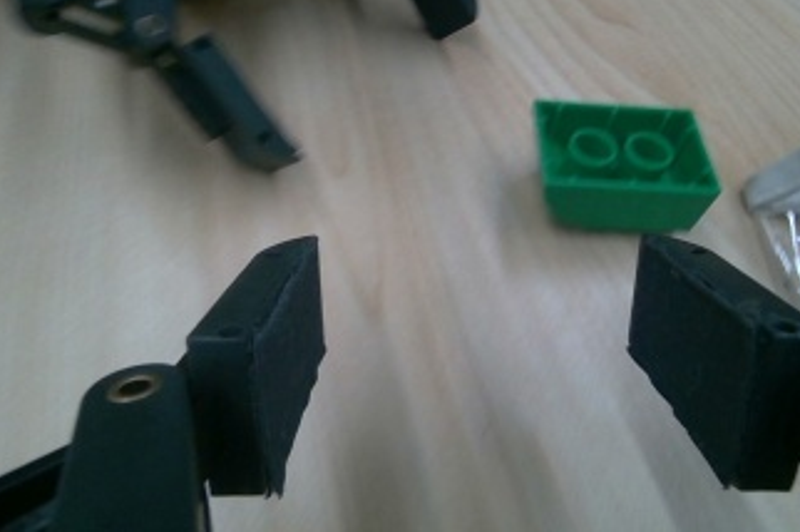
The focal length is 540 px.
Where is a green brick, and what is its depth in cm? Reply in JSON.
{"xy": [627, 180], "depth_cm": 14.8}
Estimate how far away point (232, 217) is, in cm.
15.4
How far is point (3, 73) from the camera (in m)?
0.179
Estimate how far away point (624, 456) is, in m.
0.125
